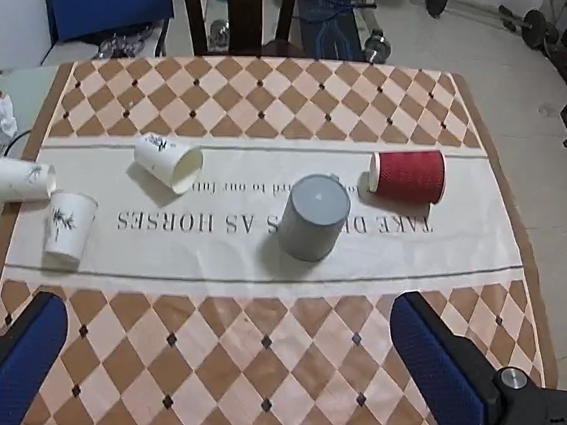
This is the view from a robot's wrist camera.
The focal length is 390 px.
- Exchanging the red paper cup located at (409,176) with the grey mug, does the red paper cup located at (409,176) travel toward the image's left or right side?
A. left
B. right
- A
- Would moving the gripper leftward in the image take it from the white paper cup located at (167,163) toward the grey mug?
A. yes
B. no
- B
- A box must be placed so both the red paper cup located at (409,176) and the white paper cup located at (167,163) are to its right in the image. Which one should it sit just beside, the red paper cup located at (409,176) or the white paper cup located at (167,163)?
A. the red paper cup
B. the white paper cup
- B
